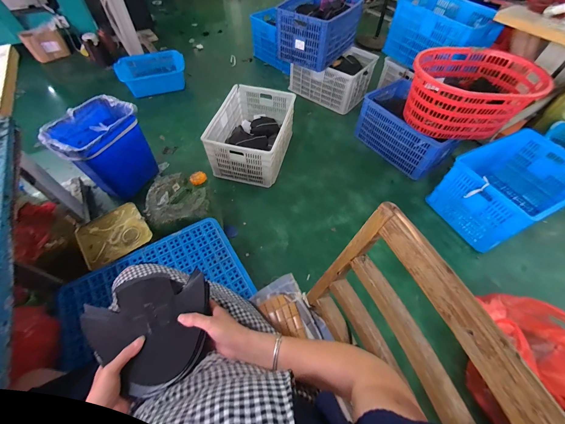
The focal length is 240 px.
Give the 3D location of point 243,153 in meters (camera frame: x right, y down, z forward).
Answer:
(-0.222, -0.332, 1.380)

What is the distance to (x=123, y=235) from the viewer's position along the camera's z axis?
0.99 m

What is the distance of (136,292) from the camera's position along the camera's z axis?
0.43 m

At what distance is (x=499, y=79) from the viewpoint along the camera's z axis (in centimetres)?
143.5

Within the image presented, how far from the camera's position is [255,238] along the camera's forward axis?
53.54 inches

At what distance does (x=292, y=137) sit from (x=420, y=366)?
1636mm

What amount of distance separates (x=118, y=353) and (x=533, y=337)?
1.48 meters

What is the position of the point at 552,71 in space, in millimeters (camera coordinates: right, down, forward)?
(1517, -790, 1375)

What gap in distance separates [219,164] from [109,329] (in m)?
1.19

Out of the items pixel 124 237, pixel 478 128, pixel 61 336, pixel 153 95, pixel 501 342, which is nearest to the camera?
pixel 501 342

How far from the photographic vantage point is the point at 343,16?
1644 millimetres

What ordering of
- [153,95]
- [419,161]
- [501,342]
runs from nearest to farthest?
1. [501,342]
2. [419,161]
3. [153,95]

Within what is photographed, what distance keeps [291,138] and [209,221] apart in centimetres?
102.0

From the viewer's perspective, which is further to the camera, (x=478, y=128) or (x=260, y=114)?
(x=260, y=114)

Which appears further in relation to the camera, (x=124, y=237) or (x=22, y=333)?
(x=124, y=237)

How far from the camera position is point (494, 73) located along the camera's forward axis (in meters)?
1.44

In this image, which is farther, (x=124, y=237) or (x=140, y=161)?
(x=140, y=161)

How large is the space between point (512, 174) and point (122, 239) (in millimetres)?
2210

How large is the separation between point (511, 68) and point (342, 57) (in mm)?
1042

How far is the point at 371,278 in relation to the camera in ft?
1.42

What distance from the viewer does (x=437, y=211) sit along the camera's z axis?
4.885ft

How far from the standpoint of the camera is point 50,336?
0.72m

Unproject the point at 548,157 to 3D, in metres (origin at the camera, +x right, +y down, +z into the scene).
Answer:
(1.505, -0.307, 1.381)
